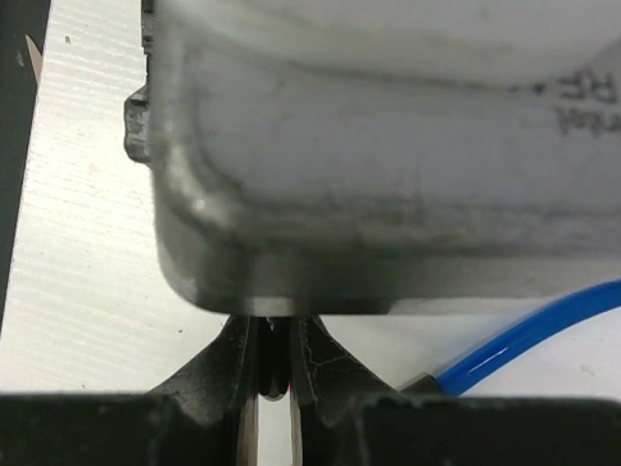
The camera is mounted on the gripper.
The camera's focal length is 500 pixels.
Operator: Could you check if point (316, 190) is closer to the camera than 2 cm? (Y/N)
Robot: N
Operator: Is the distance from the camera to point (95, 367) smaller than the distance from the camera to point (326, 342)? (Y/N)
Robot: N
Operator: From the camera, how far is point (152, 376)? No need to be exact.
Robot: 24 cm
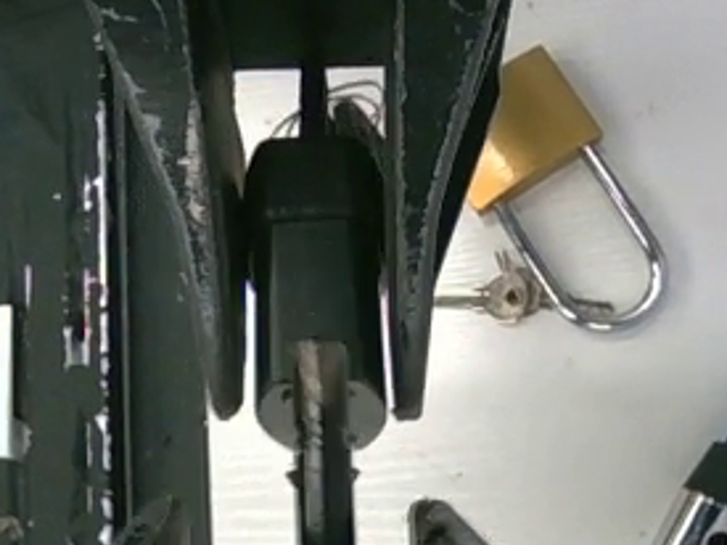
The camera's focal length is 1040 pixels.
Operator: Could you check if point (664, 437) is closer to the camera than 20 cm? (Y/N)
Robot: N
Operator: Is the distance from the camera to point (352, 3) smaller than the distance from the camera to point (77, 448)? (Y/N)
Robot: Y
Operator: From the camera, how far is point (1, 543)? No need to be exact.
Robot: 44 cm
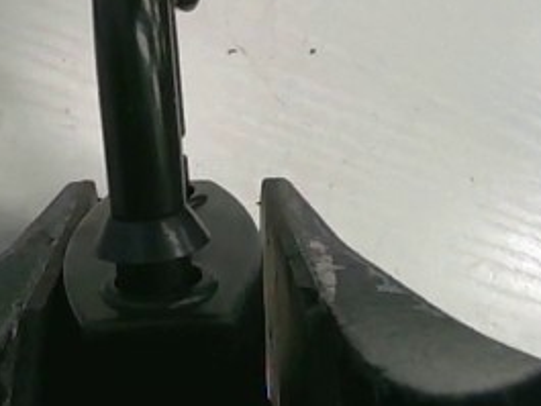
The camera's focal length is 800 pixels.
Operator: Could you check if point (211, 292) is closer to the camera than 4.3 cm? (Y/N)
Robot: N
Operator: From the camera, how far is point (378, 351)? No need to be exact.
Robot: 8 cm
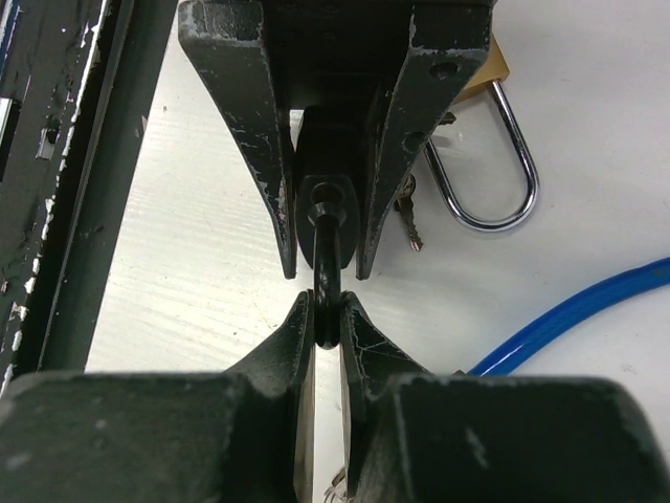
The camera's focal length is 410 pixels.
Operator: Could you check if point (396, 221) is closer to the camera than 9.1 cm? (Y/N)
Robot: N
Operator: From the camera, how far is point (538, 155)? No need to be exact.
Robot: 20 cm
